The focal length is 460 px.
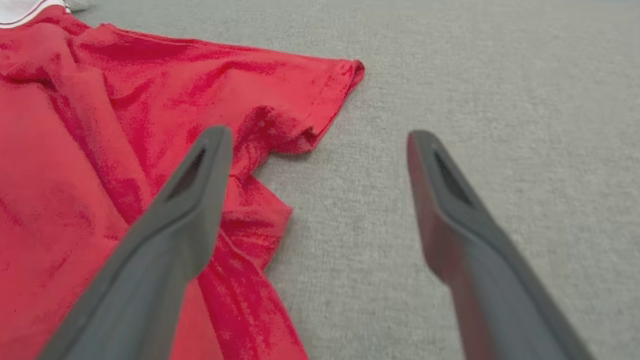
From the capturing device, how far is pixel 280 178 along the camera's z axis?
0.731 feet

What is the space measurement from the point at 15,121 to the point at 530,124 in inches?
10.86

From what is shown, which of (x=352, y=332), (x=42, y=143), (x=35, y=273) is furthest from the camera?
(x=42, y=143)

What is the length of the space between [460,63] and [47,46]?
26.2 cm

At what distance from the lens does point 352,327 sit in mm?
175

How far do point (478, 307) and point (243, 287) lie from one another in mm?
117

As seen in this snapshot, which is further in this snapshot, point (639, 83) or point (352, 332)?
point (639, 83)

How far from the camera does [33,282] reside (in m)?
0.197

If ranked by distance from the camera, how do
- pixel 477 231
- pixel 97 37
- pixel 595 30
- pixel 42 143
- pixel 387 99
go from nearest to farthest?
pixel 477 231 → pixel 42 143 → pixel 387 99 → pixel 97 37 → pixel 595 30

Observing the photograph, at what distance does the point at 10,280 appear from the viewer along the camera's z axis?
195 mm

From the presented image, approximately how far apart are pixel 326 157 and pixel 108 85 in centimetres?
14.2

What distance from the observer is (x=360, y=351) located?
0.170 m

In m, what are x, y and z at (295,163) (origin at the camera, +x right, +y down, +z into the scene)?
(-0.012, -0.009, 0.229)

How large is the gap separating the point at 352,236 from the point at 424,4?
251 millimetres

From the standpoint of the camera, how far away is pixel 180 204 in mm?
84

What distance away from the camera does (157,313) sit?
71 millimetres

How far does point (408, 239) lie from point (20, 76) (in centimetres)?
24.7

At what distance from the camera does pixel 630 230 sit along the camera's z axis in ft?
0.641

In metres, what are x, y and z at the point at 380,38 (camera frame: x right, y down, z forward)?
(0.043, -0.101, 0.317)

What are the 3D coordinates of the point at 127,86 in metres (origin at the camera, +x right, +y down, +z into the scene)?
(-0.114, -0.055, 0.266)

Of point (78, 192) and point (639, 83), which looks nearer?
point (78, 192)

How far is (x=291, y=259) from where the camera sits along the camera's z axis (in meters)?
0.194
